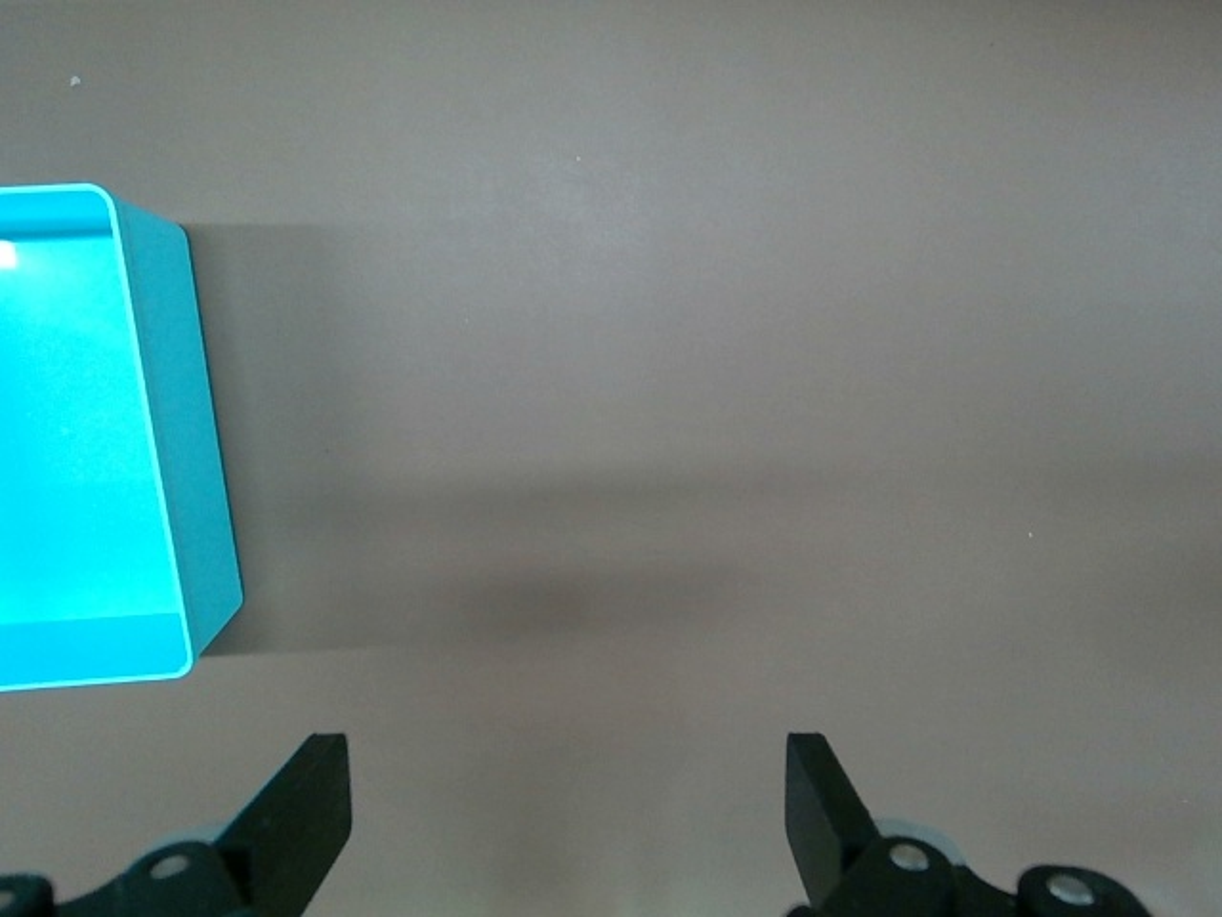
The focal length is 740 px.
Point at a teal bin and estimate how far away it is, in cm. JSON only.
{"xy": [121, 583], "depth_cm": 59.3}
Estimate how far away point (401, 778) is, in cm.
64.4
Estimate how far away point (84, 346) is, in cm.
55.4
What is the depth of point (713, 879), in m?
0.68
